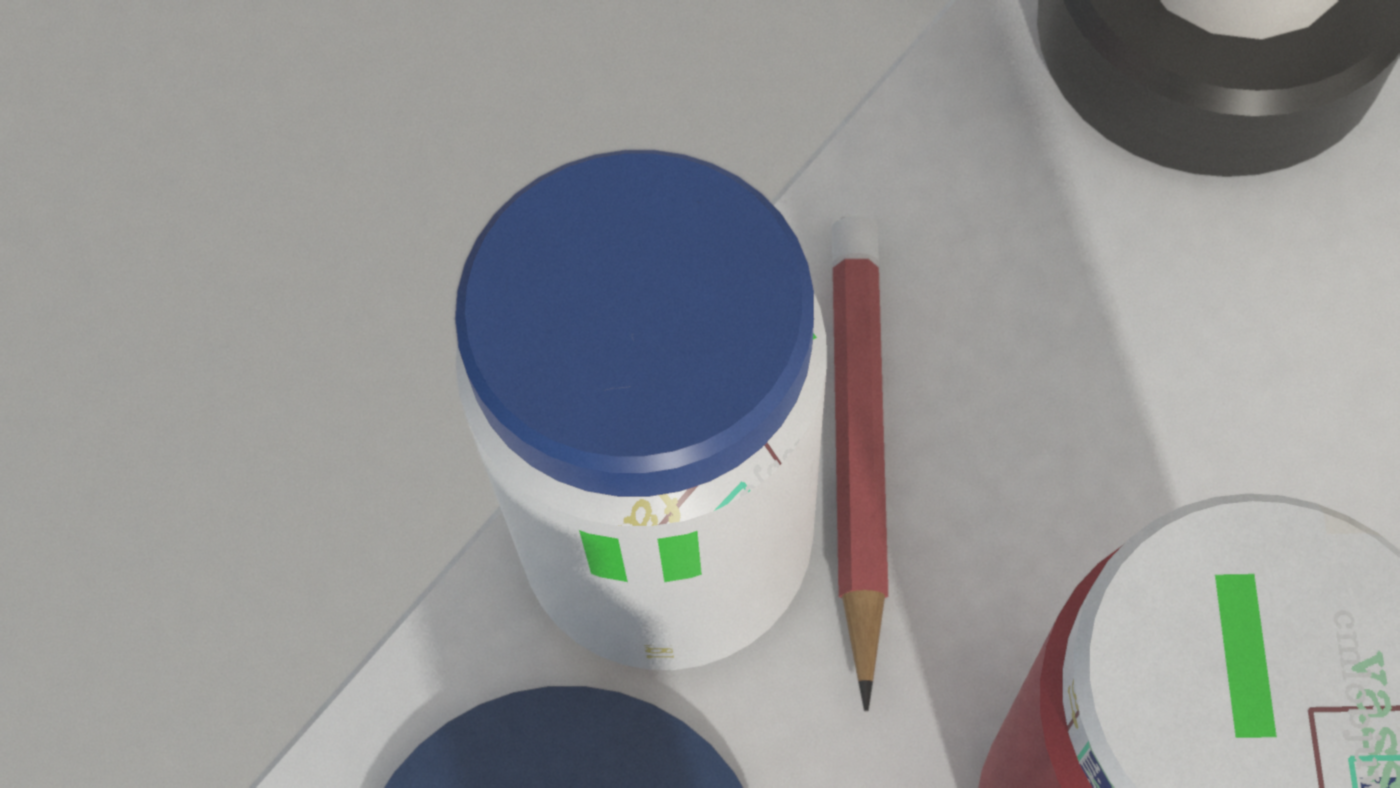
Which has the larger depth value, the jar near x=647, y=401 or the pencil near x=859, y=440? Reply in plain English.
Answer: the pencil
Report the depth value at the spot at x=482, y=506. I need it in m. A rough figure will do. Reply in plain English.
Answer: Maybe 1.35 metres.
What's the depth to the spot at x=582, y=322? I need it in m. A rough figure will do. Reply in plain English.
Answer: 0.30 metres from the camera.
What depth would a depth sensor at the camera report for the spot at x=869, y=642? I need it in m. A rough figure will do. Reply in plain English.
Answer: Its depth is about 0.39 metres.
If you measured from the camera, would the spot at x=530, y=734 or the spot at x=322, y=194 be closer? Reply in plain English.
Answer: The spot at x=530, y=734 is nearer.
